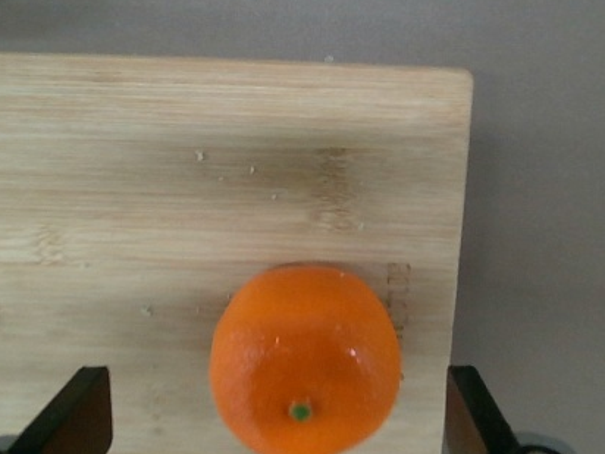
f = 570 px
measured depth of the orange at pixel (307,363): 198 mm
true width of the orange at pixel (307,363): 72 mm
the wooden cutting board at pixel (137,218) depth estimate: 244 mm
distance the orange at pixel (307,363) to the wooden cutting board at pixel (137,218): 99 mm
